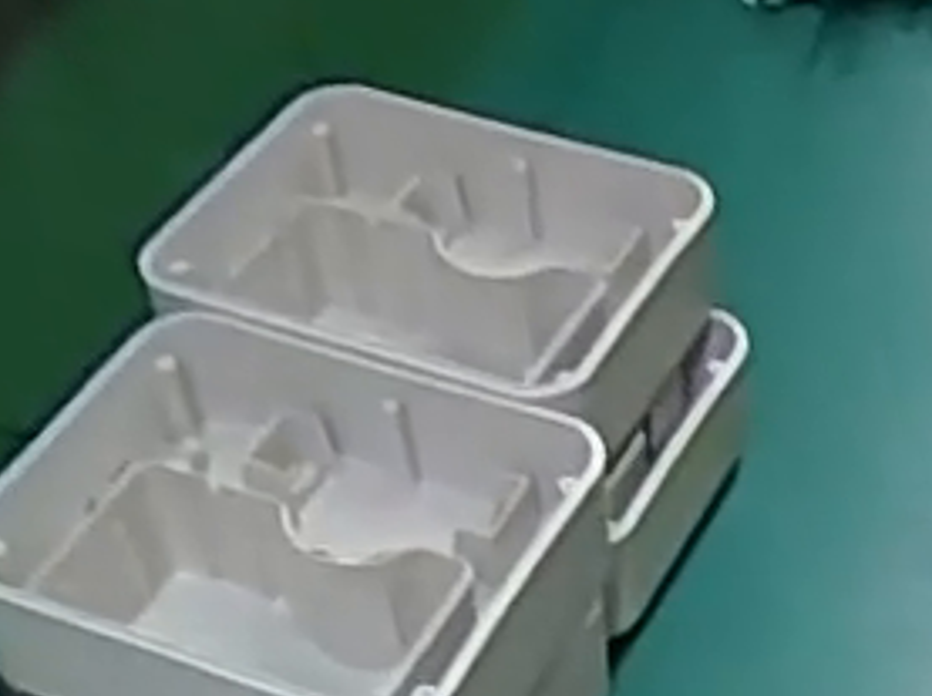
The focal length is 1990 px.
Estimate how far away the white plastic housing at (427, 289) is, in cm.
53.3
